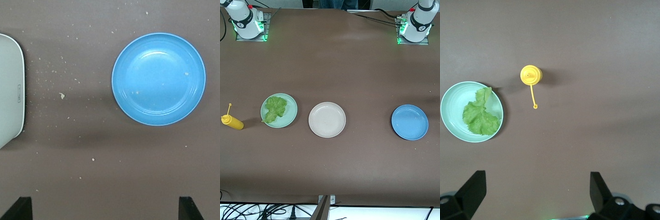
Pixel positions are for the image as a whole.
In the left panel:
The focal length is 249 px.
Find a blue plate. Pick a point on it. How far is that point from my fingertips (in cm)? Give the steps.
Where the fingertips would meet: pixel (106, 202), depth ≈ 16.4 cm
Blue plate: pixel (158, 78), depth ≈ 54.2 cm
Forward = object depth - fingertip depth = 54.2 - 16.4 = 37.8 cm
Right of the fingertips ≈ 9.0 cm
Down from the fingertips ≈ -12.6 cm
Straight-line distance = √(forward² + right² + down²) = √(37.8² + 9.0² + (-12.6)²) = 40.8 cm
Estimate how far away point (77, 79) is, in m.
0.547
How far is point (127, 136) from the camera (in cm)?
58.1
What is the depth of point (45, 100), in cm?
55.8
